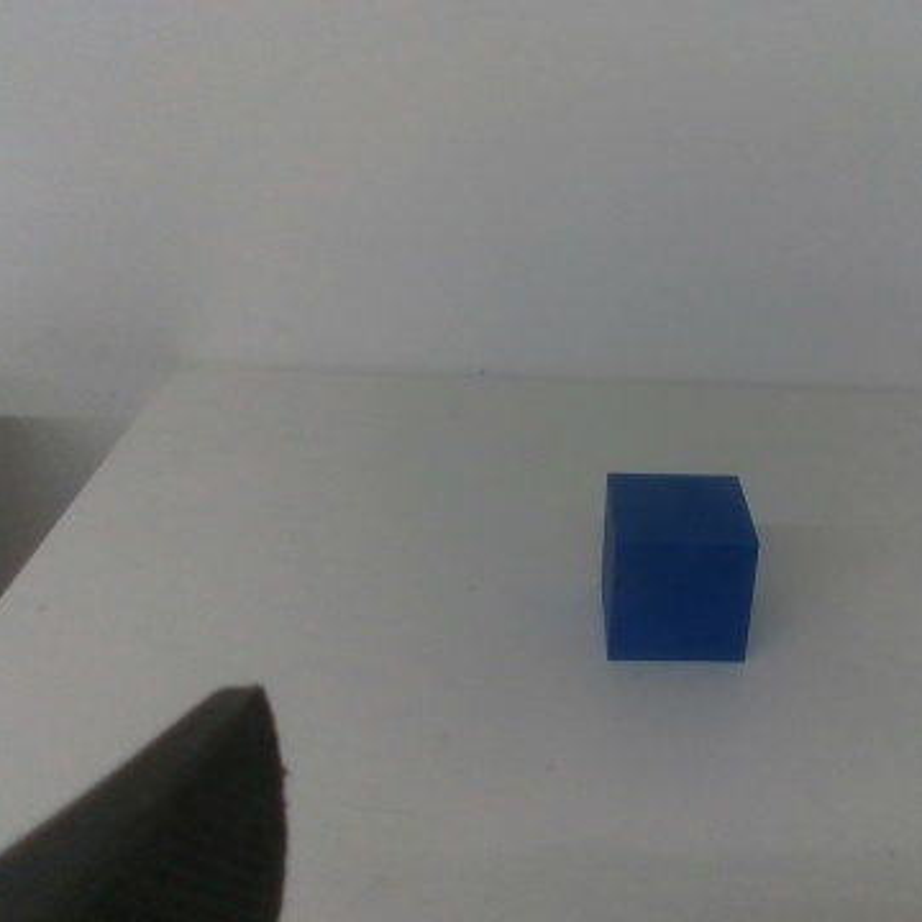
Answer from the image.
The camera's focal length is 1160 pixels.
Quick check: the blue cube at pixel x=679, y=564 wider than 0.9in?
Yep.
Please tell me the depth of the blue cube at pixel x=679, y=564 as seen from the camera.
390mm.
